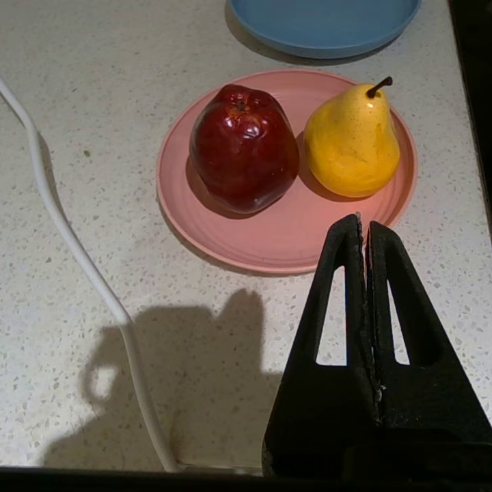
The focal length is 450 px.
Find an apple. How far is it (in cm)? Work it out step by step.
Position in the image: (242, 141)
Edges: (214, 96), (274, 201)
Apparent size = √((274 - 214)² + (201 - 96)²) = 121 px
Actual size ≈ 7.5 cm
Distance from the camera = focal length × actual size / apparent size = 450 × 7.5 / 121 = 27.9 cm
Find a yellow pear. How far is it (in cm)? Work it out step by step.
Position in the image: (352, 145)
Edges: (345, 90), (357, 197)
Apparent size = √((357 - 345)² + (197 - 90)²) = 108 px
Actual size ≈ 7.2 cm
Distance from the camera = focal length × actual size / apparent size = 450 × 7.2 / 108 = 30.0 cm
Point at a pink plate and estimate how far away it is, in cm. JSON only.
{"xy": [267, 241], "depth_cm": 31.5}
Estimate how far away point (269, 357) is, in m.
0.282
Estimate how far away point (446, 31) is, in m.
0.452
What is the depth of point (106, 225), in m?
0.324
